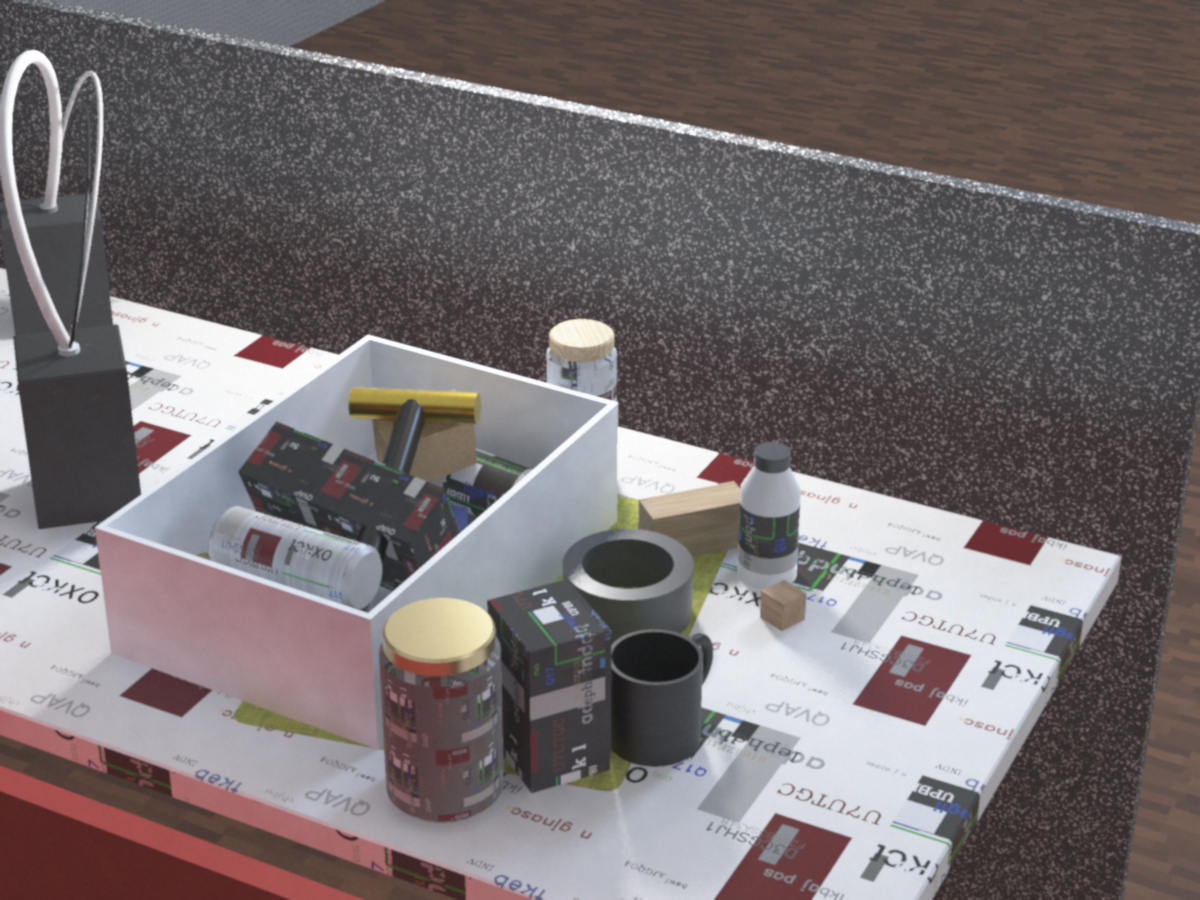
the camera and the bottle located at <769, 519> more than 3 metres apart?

No.

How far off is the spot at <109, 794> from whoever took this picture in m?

About 2.88 metres.

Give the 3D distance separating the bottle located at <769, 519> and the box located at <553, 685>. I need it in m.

About 0.32 metres.

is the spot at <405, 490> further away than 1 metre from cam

Yes.

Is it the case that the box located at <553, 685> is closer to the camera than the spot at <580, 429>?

Yes.

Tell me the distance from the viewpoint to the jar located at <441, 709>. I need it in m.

About 1.60 metres.

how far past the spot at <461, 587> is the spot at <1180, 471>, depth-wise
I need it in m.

About 0.33 metres.

